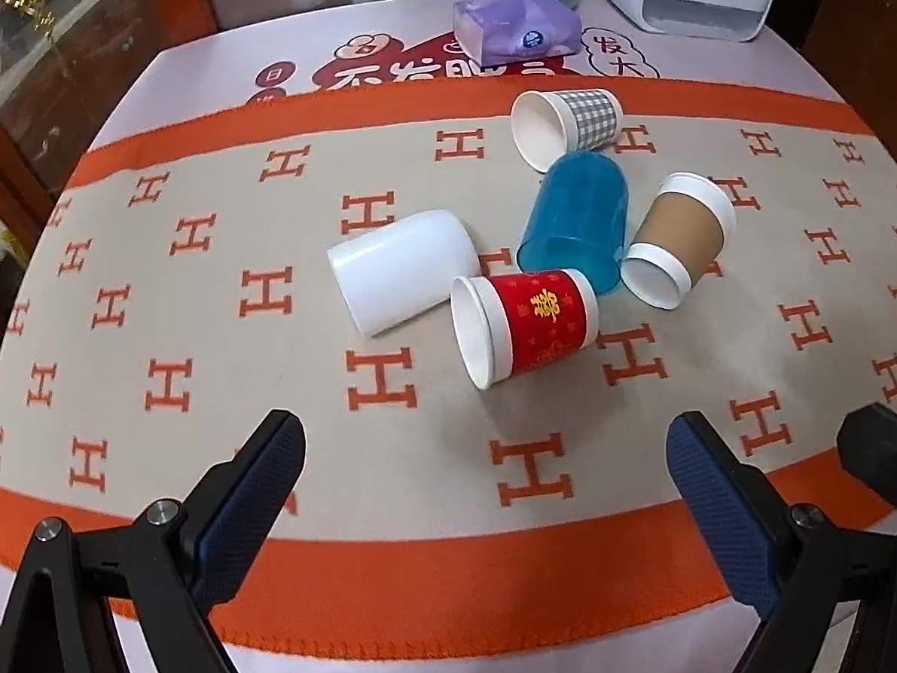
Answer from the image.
**To shift a zoomed-in viewing window from the red cup at column 513, row 323 over to the brown cup at column 689, row 221, would the window move right or left?
A) right
B) left**
A

**If the gripper were directly over the red cup at column 513, row 323 but should be over the brown cup at column 689, row 221, which way should it shift to correct the error, left or right?
A) left
B) right**
B

